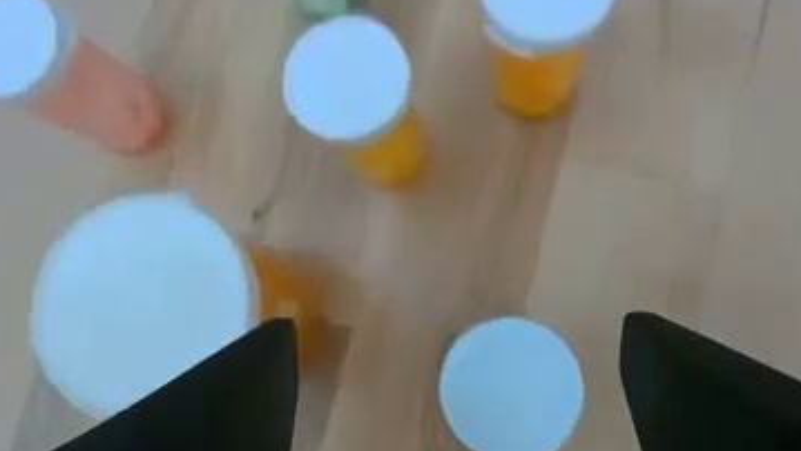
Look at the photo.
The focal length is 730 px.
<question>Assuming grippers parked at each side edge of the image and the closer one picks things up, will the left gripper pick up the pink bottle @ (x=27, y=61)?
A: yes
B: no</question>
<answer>A</answer>
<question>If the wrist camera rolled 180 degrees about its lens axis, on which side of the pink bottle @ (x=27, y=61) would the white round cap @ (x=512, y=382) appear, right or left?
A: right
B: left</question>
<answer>B</answer>
